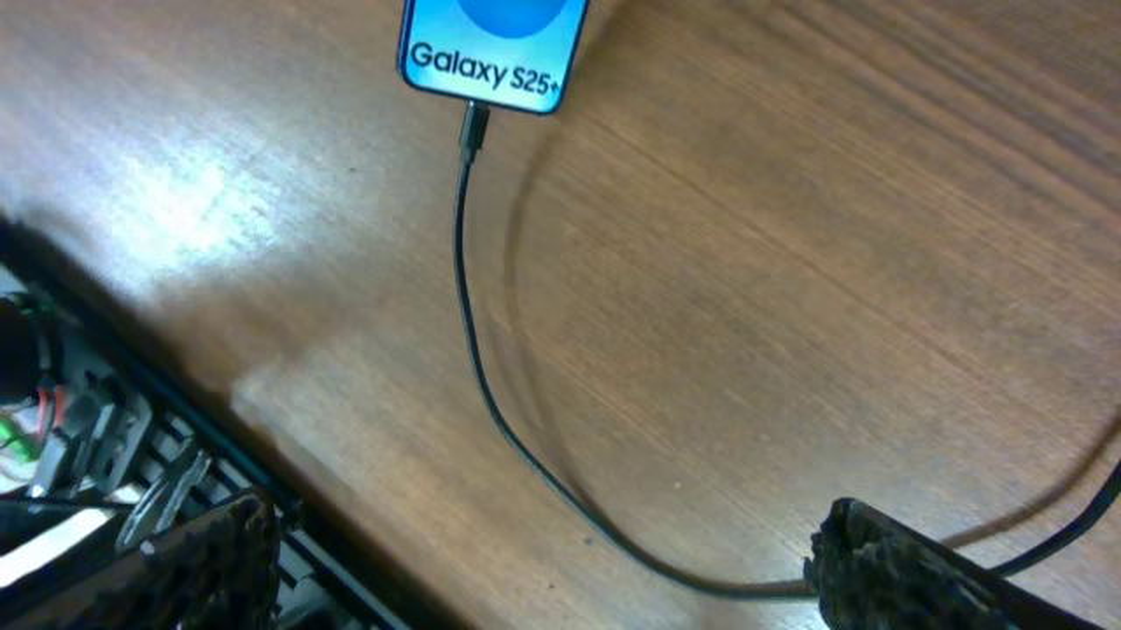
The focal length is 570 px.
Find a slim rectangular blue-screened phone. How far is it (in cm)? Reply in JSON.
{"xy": [487, 49], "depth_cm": 22.1}
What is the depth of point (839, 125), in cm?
23.2
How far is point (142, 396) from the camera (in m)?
0.32
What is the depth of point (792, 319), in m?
0.24
